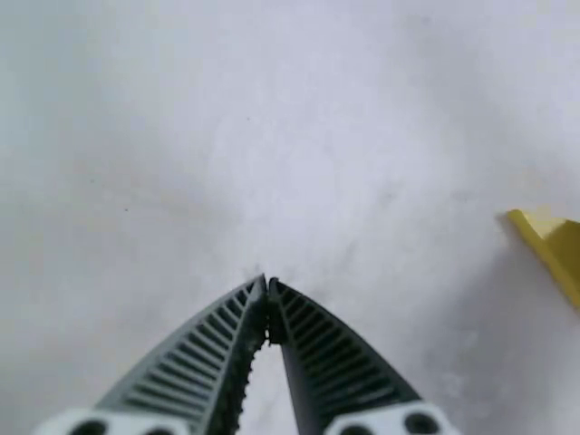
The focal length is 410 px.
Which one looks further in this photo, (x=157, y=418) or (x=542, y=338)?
(x=542, y=338)

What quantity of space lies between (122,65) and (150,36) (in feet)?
0.062

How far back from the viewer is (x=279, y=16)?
0.194 meters

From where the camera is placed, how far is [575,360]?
0.171 meters

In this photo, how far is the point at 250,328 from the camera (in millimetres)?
108

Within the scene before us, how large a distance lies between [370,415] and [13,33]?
0.220 metres

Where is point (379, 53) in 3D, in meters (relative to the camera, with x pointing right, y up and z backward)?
(0.042, 0.077, -0.191)

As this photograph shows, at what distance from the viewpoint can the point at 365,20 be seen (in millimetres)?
194

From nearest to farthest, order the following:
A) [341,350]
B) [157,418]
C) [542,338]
[157,418], [341,350], [542,338]

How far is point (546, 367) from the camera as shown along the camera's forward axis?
170 mm

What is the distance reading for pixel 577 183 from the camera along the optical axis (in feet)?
0.596

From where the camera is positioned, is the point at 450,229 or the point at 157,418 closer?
the point at 157,418

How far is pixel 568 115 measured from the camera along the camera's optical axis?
7.32 inches

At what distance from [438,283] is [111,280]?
138 millimetres

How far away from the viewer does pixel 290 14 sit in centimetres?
19.4

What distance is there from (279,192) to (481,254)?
9.1 cm

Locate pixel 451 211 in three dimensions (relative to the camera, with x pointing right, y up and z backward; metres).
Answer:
(0.071, 0.003, -0.180)

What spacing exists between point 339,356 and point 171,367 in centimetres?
3.7

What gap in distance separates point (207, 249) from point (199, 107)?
6.5 centimetres

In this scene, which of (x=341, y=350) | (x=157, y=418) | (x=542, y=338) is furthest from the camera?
(x=542, y=338)

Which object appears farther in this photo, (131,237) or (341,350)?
(131,237)

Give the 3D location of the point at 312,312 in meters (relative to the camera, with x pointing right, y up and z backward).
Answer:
(0.006, -0.026, -0.112)

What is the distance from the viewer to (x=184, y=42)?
0.626ft
